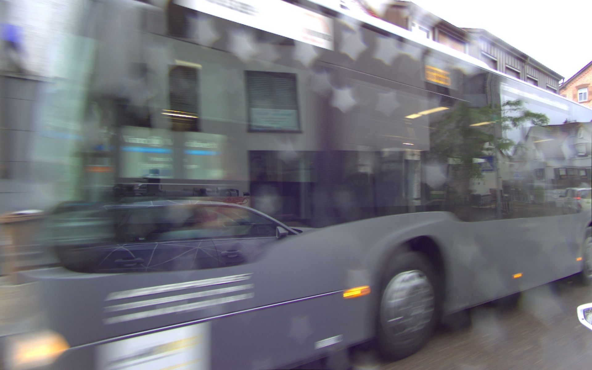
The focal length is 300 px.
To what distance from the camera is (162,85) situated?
1568 millimetres

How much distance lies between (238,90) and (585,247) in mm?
6089

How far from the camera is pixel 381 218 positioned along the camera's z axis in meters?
2.52

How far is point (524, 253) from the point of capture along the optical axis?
12.3 ft

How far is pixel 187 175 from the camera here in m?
1.80

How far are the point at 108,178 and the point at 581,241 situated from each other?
6.41 metres

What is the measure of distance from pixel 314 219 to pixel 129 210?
1.15 meters

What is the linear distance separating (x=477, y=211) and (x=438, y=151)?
9.86ft

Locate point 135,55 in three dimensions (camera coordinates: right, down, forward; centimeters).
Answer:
(-74, -58, 139)

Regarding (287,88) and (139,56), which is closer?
(139,56)

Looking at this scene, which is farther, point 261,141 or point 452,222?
point 452,222

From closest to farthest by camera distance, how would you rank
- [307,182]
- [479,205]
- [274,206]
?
1. [307,182]
2. [274,206]
3. [479,205]

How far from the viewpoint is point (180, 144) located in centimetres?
167

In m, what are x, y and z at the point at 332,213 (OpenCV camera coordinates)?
(0.24, 0.18, 2.15)

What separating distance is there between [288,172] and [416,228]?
127cm

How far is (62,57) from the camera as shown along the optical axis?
1.42 meters

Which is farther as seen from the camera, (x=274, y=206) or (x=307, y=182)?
(x=274, y=206)

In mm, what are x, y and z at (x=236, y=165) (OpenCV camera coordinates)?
(-429, -144, 2102)

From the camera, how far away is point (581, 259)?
189 inches

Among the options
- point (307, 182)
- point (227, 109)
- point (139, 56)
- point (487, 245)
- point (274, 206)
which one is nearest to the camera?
point (139, 56)

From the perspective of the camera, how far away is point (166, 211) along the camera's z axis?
1706 millimetres

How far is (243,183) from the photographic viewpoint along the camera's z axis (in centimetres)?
216

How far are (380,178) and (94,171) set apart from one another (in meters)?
2.39
